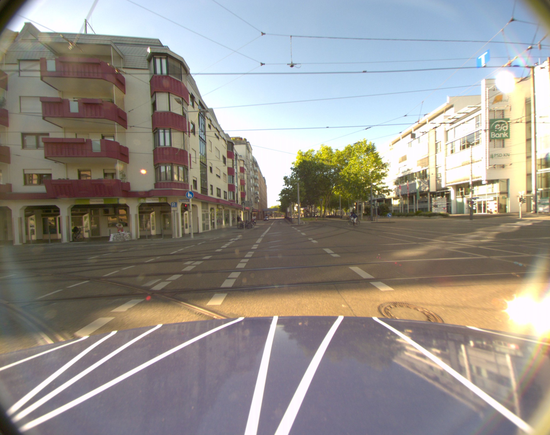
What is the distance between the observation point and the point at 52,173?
1489 cm

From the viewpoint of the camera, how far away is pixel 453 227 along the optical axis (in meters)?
16.1

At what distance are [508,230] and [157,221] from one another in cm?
2892

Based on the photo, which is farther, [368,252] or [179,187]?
[179,187]

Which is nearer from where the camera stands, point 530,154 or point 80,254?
point 80,254

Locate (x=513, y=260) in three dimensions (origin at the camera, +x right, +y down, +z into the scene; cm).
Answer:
(727, 124, 591)

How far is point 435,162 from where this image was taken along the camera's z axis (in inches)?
1967

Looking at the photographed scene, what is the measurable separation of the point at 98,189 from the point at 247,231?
12.5 metres

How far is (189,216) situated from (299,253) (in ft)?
50.9

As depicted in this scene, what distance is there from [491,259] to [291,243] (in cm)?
769

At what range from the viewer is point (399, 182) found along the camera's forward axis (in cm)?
6322

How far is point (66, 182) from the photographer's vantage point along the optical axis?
13.7 m

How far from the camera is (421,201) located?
54498 millimetres

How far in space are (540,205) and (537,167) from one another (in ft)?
21.8

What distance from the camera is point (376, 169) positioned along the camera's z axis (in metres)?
35.1

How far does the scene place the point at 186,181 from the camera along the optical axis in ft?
53.9

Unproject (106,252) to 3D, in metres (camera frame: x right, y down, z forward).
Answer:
(-9.41, 1.80, 10.73)

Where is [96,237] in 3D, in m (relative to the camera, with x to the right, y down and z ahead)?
(-17.68, 1.75, 18.98)

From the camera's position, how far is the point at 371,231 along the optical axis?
15.5 meters

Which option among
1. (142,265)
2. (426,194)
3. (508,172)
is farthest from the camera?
(426,194)

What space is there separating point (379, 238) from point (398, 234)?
297 cm

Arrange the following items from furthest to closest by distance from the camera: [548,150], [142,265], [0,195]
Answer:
[548,150], [0,195], [142,265]

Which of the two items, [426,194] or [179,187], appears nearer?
[179,187]
